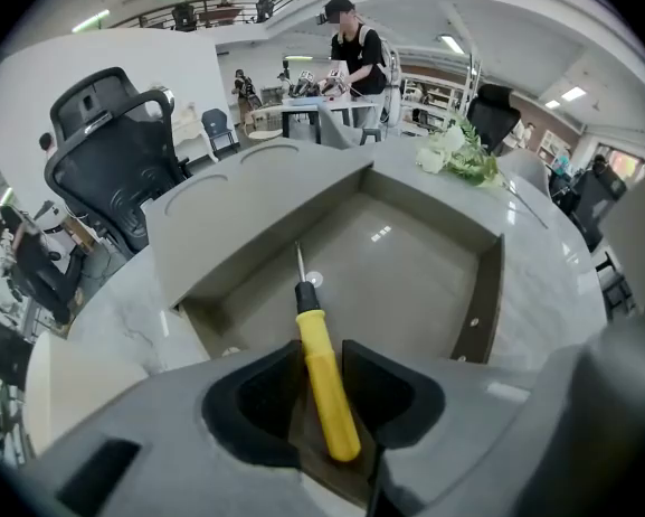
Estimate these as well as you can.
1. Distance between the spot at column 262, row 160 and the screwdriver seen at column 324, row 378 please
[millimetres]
The distance is about 237 millimetres.
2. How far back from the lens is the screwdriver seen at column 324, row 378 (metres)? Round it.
Approximately 0.09 metres.
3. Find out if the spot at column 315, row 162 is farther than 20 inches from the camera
no
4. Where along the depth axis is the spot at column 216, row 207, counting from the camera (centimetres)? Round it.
That's 14 centimetres.
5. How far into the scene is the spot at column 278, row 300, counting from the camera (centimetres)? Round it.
Depth: 13 centimetres.
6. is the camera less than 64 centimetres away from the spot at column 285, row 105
no
